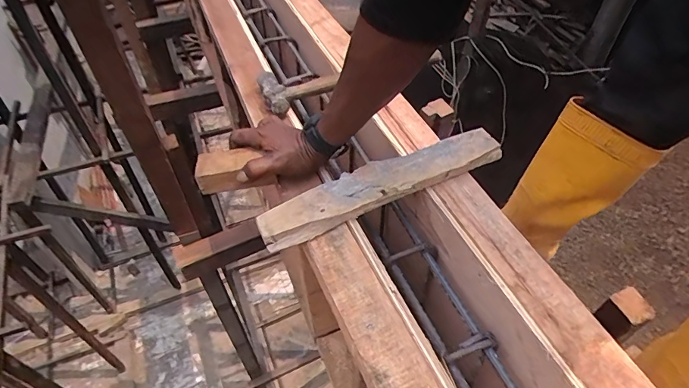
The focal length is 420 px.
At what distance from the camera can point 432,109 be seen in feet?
3.621

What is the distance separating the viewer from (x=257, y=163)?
1.718 ft

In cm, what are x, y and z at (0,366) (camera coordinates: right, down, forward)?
(-165.1, 82.7, 202.4)

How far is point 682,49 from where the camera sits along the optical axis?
51.6cm

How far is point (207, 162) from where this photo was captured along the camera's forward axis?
54.1 centimetres

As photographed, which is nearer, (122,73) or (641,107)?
(641,107)

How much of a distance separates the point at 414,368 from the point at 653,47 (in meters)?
0.500

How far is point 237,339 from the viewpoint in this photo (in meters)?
1.417

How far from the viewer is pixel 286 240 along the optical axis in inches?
19.82

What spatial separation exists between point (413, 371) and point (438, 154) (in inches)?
11.24

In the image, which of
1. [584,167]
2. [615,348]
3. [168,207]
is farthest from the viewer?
[168,207]

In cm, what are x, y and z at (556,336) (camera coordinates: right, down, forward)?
(21.6, 14.5, 43.0)

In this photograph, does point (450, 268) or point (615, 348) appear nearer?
point (615, 348)

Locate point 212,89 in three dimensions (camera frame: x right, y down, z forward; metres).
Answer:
(-0.425, -0.337, 1.357)

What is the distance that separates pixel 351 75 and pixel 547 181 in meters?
0.427

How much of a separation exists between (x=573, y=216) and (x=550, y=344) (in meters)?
0.377

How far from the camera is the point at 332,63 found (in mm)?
753

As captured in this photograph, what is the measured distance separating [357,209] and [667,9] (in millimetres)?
452

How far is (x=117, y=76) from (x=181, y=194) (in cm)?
25.3

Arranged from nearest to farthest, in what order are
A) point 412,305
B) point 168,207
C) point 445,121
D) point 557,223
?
1. point 412,305
2. point 557,223
3. point 168,207
4. point 445,121

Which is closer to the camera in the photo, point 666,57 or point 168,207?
point 666,57

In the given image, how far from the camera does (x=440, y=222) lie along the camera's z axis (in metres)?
0.545

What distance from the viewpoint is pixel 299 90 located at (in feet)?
2.149
